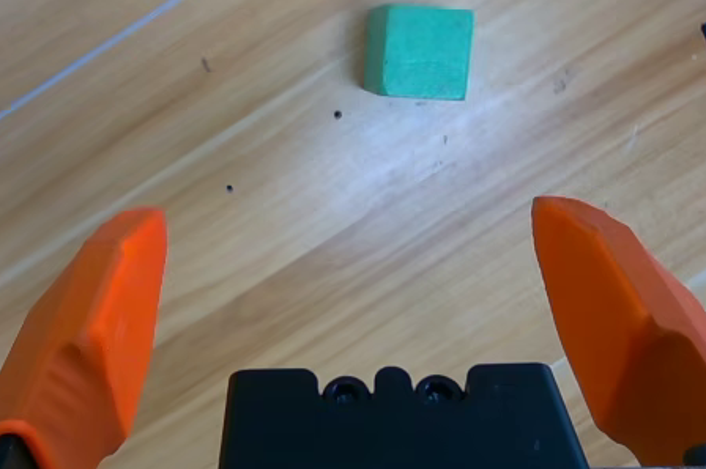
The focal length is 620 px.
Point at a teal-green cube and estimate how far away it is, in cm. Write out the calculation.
Location: (419, 51)
Endpoints: (412, 99), (421, 5)
Apparent size = sqrt((421 - 412)^2 + (99 - 5)^2) = 94 px
Actual size ≈ 4.1 cm
Distance from the camera = focal length * actual size / apparent size = 620 * 4.1 / 94 = 27.0 cm
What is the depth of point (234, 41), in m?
0.30
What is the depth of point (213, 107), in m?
0.31
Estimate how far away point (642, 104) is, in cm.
33.4
